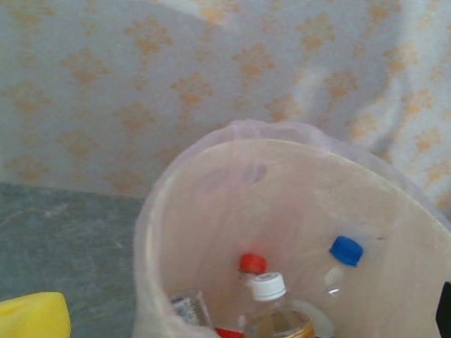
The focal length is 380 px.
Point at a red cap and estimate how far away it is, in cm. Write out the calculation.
Location: (252, 262)
Edge pixels: (239, 263), (266, 263)
Size in pixels = 266 - 239 = 27 px
Physical size ≈ 3.0 cm
Distance = focal length × physical size / size in pixels = 380 × 3.0 / 27 = 42.2 cm
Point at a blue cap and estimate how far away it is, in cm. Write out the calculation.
Location: (345, 250)
Edge pixels: (333, 243), (360, 258)
Size in pixels = √((360 - 333)² + (258 - 243)²) = 31 px
Physical size ≈ 2.9 cm
Distance = focal length × physical size / size in pixels = 380 × 2.9 / 31 = 35.5 cm
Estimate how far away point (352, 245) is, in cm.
37.8
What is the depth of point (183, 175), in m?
0.273
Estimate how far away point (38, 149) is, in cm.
55.6
